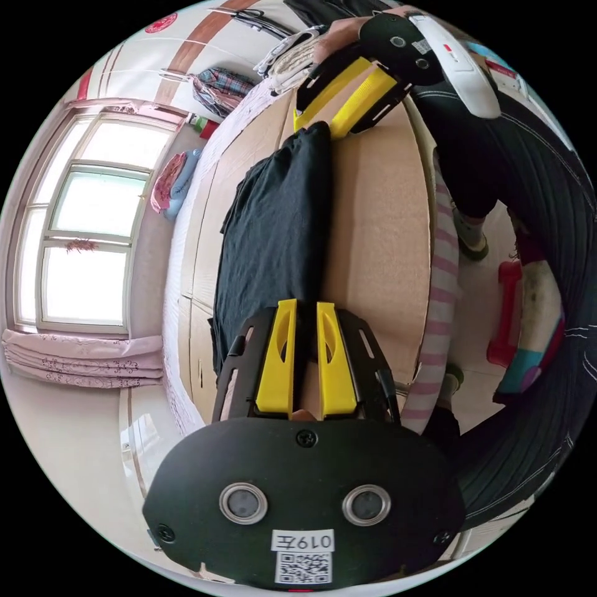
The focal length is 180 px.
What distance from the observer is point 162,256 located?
250.7 cm

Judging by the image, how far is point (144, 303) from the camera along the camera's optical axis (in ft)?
7.946

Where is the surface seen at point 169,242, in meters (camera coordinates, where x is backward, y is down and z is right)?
(-2.539, -1.009, -2.294)

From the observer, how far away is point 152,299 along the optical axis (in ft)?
8.235

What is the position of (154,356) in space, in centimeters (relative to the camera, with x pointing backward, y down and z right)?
(-240.4, 102.6, -261.0)

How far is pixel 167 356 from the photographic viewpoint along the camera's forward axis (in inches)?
88.51

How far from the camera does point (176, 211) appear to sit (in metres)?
2.150

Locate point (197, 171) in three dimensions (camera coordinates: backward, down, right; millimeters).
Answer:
(-1921, -1882, -1480)

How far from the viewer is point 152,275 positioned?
8.050 feet

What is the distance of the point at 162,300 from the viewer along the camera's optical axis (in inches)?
104.76

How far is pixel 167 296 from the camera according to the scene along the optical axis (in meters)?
2.436

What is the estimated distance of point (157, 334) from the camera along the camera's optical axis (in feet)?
8.556
